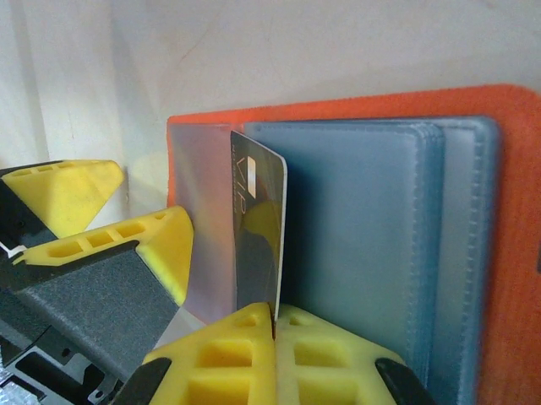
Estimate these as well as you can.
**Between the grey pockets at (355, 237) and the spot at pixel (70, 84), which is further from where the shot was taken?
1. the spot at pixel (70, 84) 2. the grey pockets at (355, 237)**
1

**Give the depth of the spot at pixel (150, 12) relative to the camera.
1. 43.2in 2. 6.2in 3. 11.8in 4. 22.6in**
2

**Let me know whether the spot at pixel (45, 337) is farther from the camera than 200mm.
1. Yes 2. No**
2

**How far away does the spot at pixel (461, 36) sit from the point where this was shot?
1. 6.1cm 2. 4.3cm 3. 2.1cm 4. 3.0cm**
1

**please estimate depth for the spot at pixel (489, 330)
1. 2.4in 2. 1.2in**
1

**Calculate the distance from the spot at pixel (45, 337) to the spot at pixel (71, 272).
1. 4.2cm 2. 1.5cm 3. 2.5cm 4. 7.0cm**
3

